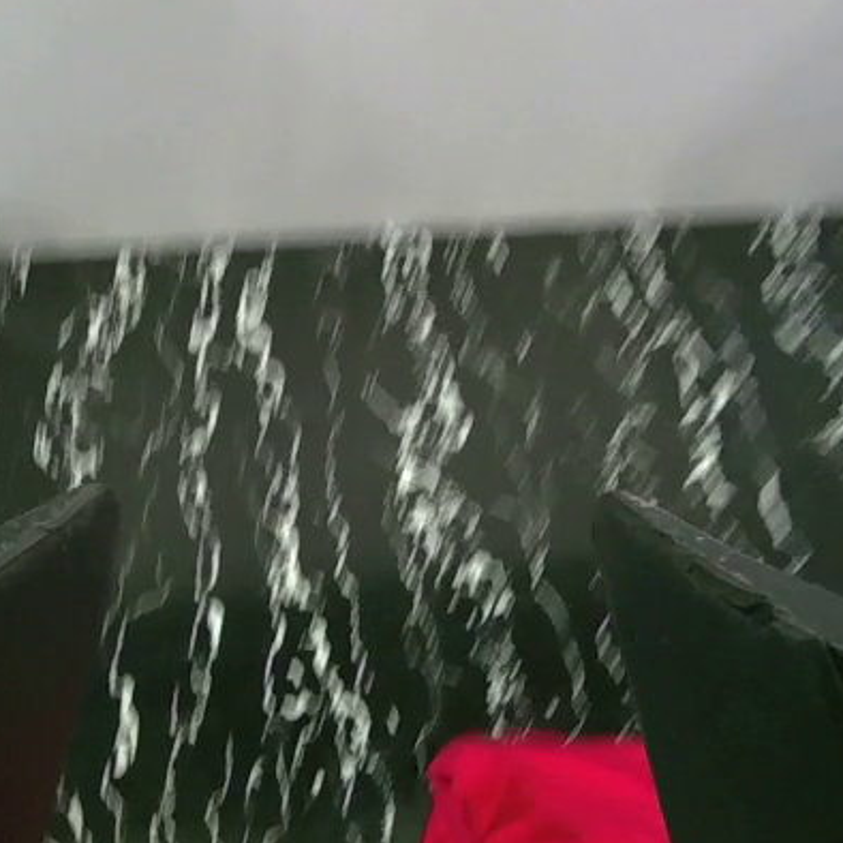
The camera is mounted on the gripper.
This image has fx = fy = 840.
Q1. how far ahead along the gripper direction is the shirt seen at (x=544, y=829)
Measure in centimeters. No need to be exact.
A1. Approx. 4 cm.

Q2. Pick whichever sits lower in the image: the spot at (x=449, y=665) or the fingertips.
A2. In the image, the spot at (x=449, y=665) appears lower than the fingertips.

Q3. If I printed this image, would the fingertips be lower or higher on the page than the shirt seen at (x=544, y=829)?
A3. In the image, the fingertips appear higher than the shirt seen at (x=544, y=829).

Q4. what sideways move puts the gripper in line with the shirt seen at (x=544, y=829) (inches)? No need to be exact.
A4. Looks like 4 in to the right.

